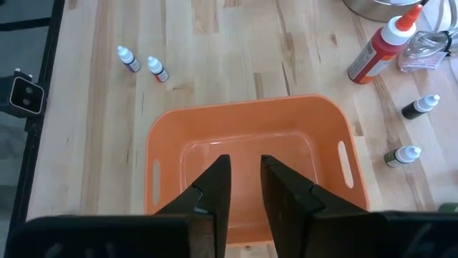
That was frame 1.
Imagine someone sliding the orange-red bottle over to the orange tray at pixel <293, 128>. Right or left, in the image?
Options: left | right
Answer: left
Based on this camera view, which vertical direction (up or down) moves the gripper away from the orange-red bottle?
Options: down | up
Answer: down
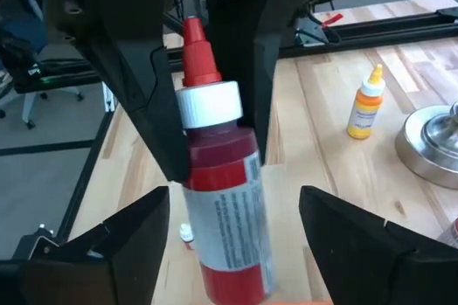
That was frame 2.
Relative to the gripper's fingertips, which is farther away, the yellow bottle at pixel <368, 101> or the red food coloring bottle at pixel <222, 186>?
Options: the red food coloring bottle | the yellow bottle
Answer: the yellow bottle
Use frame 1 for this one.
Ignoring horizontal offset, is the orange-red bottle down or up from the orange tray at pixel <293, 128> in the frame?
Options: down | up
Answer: up
